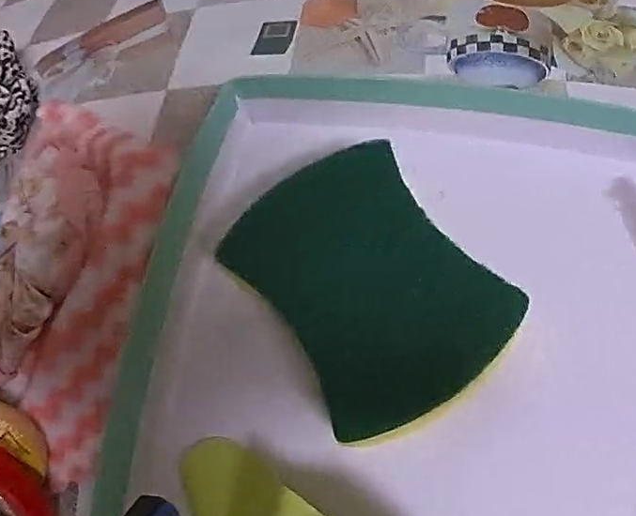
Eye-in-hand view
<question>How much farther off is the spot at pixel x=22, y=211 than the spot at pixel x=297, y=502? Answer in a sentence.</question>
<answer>Taking the spot at pixel x=297, y=502 as the reference, the spot at pixel x=22, y=211 is farther away by 6.1cm.</answer>
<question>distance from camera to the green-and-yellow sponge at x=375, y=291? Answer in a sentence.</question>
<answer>The green-and-yellow sponge at x=375, y=291 lies at roughly 18.5cm from the camera.</answer>
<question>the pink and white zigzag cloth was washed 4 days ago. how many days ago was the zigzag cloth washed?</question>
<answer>it was washed 4 days ago.</answer>
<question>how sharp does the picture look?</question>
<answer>it's a bit soft and grainy, but the main things are still easy to make out.</answer>
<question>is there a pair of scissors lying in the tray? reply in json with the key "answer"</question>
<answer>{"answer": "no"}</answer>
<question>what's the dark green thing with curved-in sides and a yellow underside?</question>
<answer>it's a scouring sponge.</answer>
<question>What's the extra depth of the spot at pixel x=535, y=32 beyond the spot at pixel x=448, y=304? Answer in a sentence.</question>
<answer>The spot at pixel x=535, y=32 is more remote from the camera than the spot at pixel x=448, y=304 by 8.2cm.</answer>
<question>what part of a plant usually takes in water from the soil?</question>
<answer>the roots</answer>
